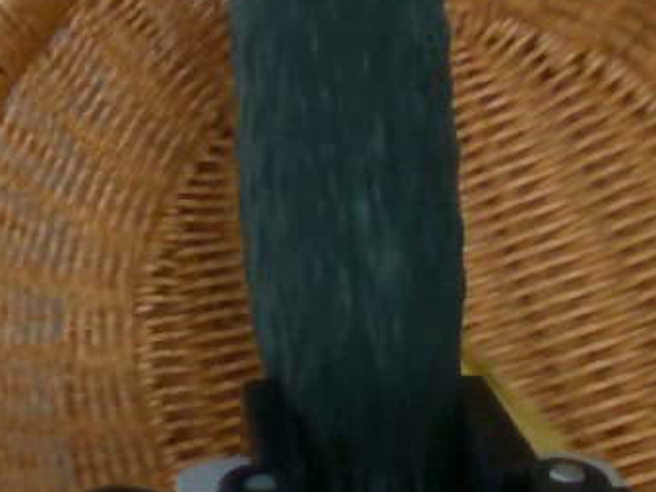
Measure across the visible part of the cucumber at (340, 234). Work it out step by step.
True span ≈ 3.3 cm
Edges: (244, 242), (460, 225)
Span in pixels = √((460 - 244)² + (242 - 225)²) = 217 px
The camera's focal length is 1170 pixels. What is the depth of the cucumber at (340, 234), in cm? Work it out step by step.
Distance from the camera = focal length · true span / span in pixels = 1170 · 3.3 / 217 = 17.8 cm
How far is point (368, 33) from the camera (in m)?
0.175
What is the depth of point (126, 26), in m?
0.311
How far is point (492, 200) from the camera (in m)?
0.310
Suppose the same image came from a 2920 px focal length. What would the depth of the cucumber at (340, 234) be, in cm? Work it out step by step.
Distance from the camera = focal length · true span / span in pixels = 2920 · 3.3 / 217 = 44.4 cm
